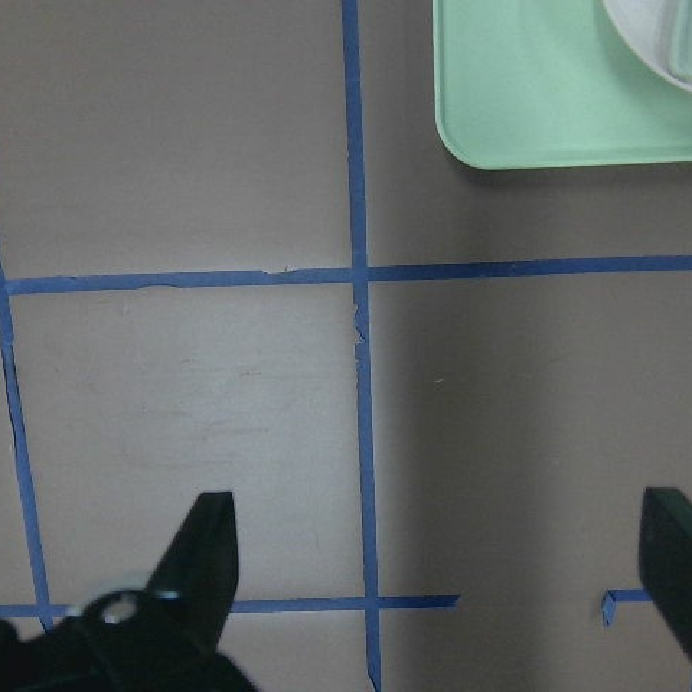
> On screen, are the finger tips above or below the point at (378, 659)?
Above.
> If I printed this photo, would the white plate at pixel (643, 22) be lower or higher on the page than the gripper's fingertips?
Higher.
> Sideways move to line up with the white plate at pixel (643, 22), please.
5.4 in to the right.
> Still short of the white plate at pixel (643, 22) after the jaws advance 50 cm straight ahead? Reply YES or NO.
NO
